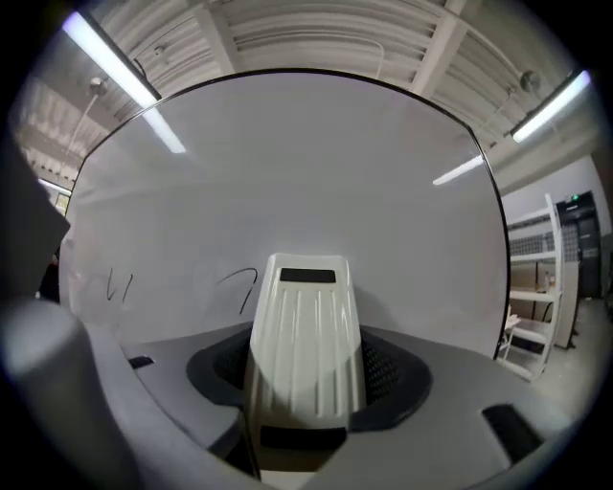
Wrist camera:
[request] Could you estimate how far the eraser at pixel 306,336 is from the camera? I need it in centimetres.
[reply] It's roughly 7.4 cm from the lens.
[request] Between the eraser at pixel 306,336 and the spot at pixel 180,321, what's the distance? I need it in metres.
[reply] Around 0.120 m, point to point.
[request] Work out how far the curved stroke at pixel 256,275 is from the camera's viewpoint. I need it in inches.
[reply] About 4.4 in.
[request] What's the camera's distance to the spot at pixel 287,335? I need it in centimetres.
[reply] It's 7.4 cm away.
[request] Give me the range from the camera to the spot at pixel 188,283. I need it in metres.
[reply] Close to 0.107 m.
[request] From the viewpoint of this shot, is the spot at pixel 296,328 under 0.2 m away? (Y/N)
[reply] Y.
